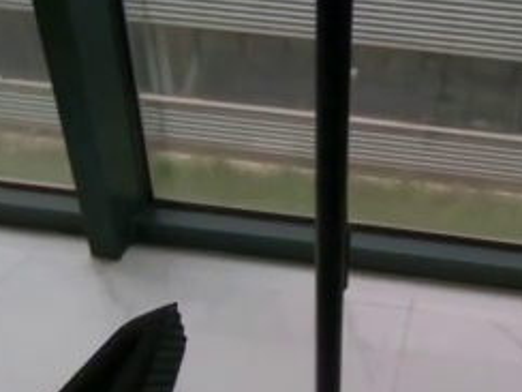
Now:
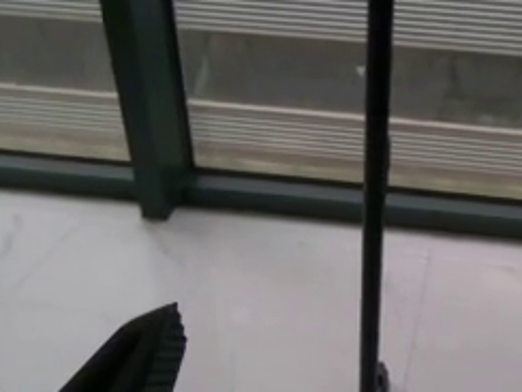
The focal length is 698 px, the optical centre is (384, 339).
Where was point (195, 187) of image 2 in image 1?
[153, 222]
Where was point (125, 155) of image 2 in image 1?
[70, 183]
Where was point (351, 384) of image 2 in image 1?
out of view
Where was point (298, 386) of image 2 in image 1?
out of view
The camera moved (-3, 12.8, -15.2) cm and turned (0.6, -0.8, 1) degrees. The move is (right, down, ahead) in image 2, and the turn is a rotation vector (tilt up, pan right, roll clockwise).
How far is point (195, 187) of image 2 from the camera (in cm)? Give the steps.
Same point in image 1: (153, 222)
Lens distortion: small
Without the rotation = (153, 222) rotated by (-0.6, 0.8, -1) degrees = (162, 234)
Disparity in y = 234 - 187 = 47 px
Pixels from centre = 234 - 339 = -105 px
Depth = (focal length * move down - pixels from centre * move ahead) / disparity = (698 * 12.8 - (-105) * (-15.2)) / 47 = (8934.4 - 1596) / 47 = 7338.4 / 47 = 156.1 cm
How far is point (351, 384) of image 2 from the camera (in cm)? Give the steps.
Same point in image 1: out of view, so can't triangulate
Estimated depth: about 115.5 cm
